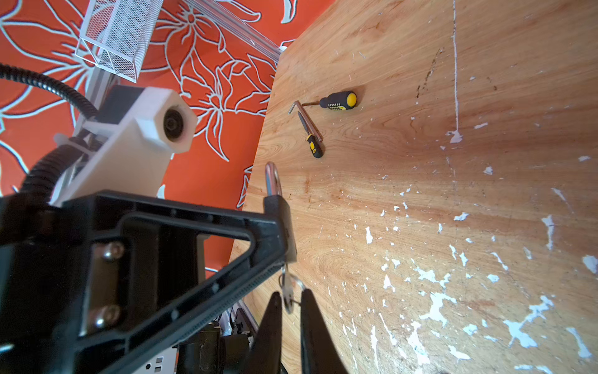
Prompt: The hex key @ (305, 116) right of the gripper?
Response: Yes.

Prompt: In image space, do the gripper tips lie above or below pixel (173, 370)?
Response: Above.

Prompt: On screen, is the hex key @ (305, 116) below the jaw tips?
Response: No.

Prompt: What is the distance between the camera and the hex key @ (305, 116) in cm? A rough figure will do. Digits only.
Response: 48

